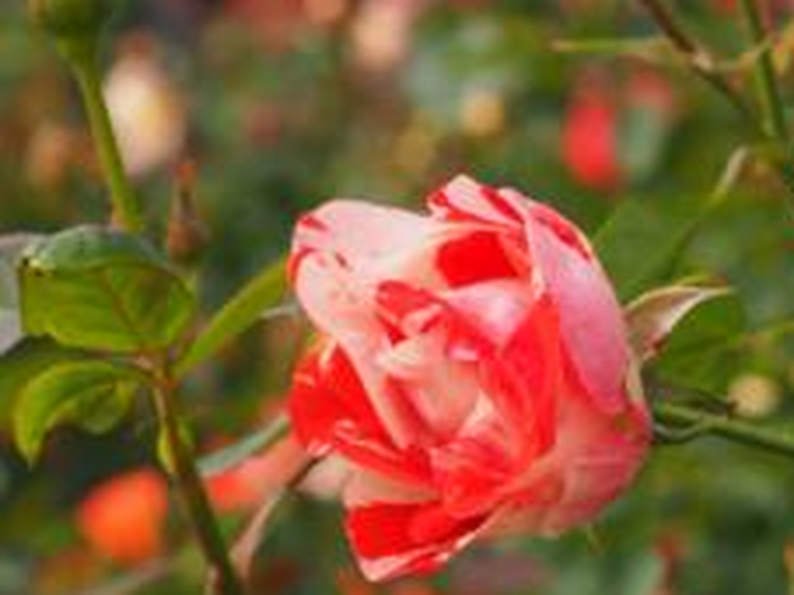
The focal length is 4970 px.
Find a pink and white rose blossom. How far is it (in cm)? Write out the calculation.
Location: (463, 372)
Edge pixels: (393, 208), (526, 533)
Size in pixels = √((526 - 393)² + (533 - 208)²) = 351 px
True size ≈ 5.9 cm
Distance = focal length · true size / size in pixels = 4970 · 5.9 / 351 = 83.5 cm
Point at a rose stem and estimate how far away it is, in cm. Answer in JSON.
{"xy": [778, 106], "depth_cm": 99.4}
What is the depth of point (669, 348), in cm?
90.5
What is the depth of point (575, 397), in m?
0.842
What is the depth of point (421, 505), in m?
0.847
